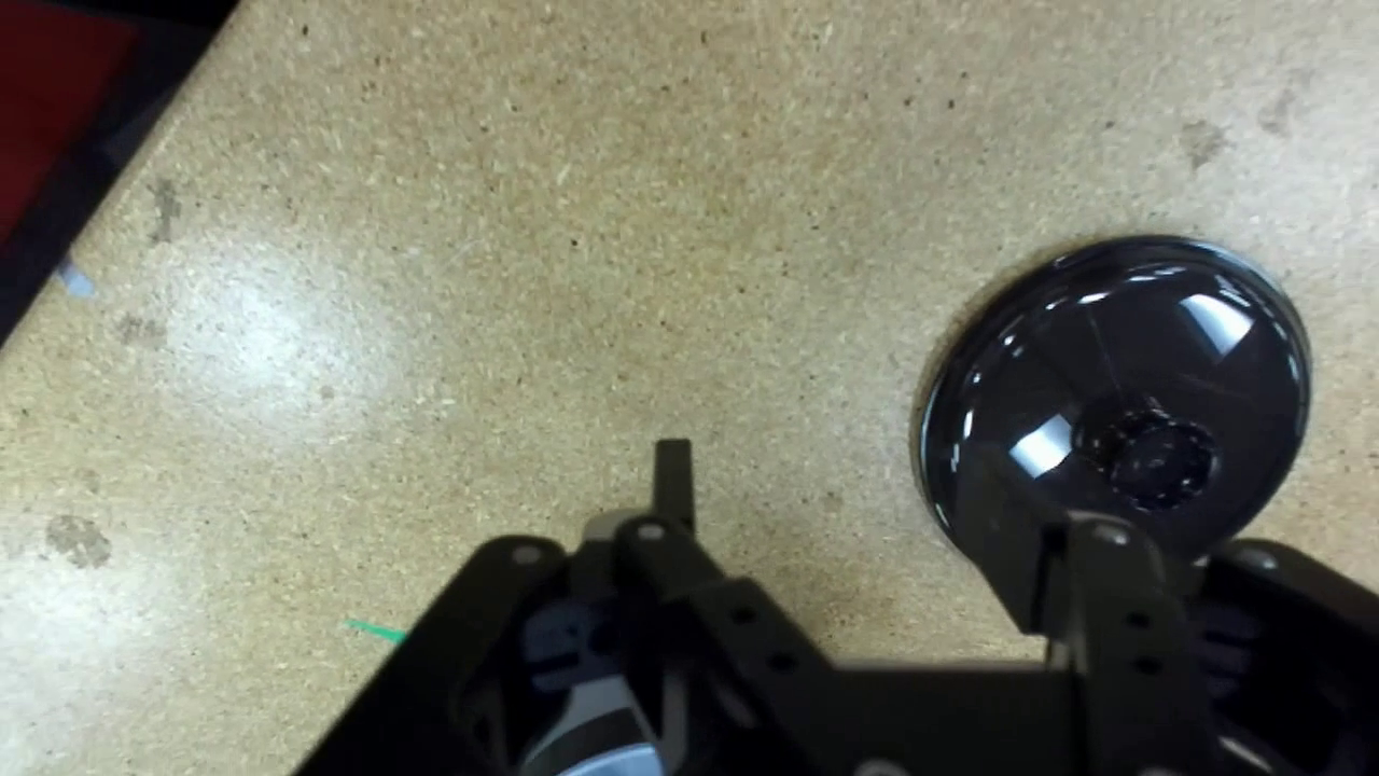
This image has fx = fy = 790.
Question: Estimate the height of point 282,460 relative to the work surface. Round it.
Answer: 0 in.

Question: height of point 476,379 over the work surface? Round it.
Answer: 0 in.

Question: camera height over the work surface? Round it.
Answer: 9 in.

